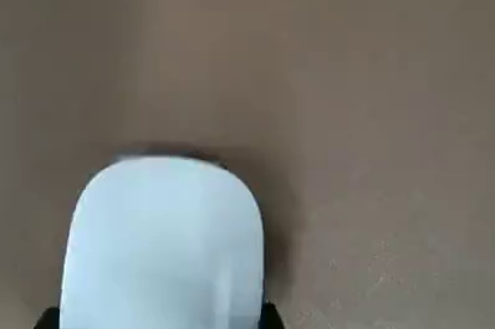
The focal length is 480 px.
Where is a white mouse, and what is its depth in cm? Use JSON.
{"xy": [162, 279], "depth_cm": 13.2}
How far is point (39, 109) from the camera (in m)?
0.149
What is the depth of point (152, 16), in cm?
14.6
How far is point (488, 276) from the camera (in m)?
0.150
